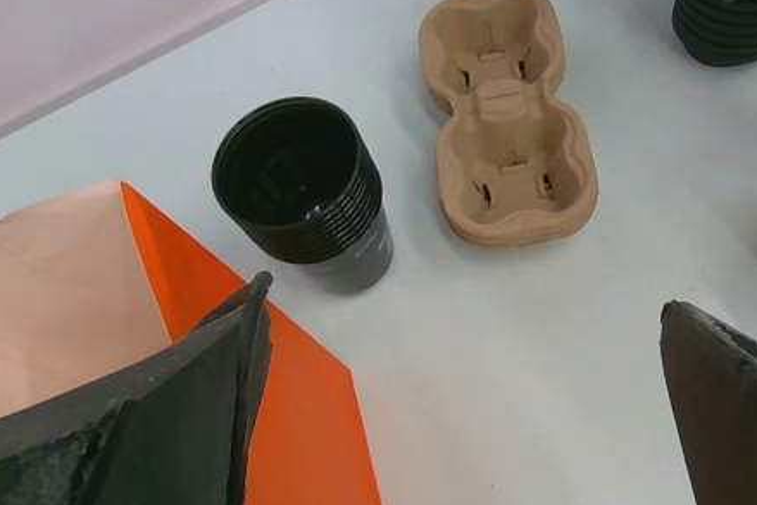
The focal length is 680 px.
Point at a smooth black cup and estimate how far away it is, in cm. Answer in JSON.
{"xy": [297, 183], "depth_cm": 44.3}
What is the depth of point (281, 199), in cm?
43.8
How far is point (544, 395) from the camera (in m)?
0.444
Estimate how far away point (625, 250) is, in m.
0.481
